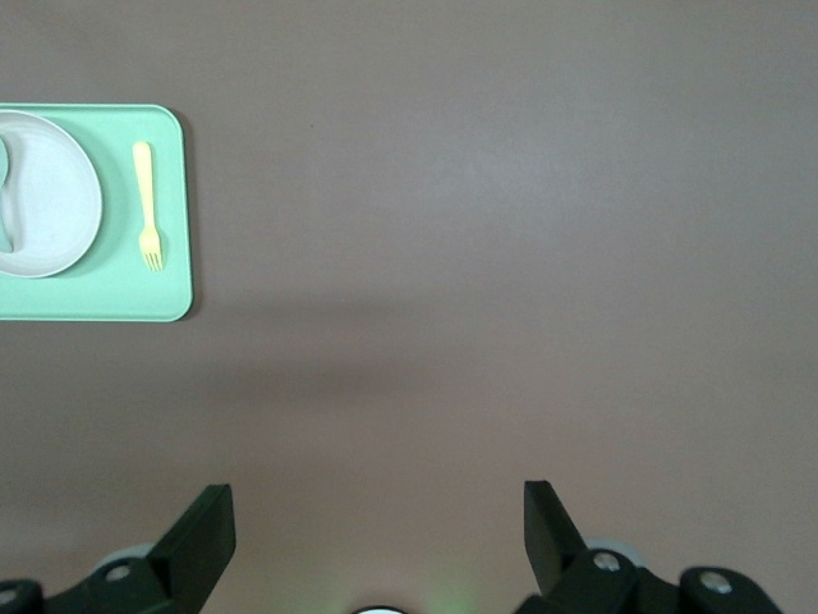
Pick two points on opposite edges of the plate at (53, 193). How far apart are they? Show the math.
Real size ≈ 18.8 cm
Edge pixels: (51, 122), (51, 275)
Size in the image = 275 - 122 = 153 px
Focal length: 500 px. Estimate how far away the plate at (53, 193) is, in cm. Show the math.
Depth = focal length × real size / size in the image = 500 × 18.8 / 153 = 61.4 cm
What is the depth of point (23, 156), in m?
0.61
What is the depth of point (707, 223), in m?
0.60
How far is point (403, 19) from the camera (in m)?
0.57
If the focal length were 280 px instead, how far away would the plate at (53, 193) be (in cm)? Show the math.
Depth = focal length × real size / size in the image = 280 × 18.8 / 153 = 34.4 cm
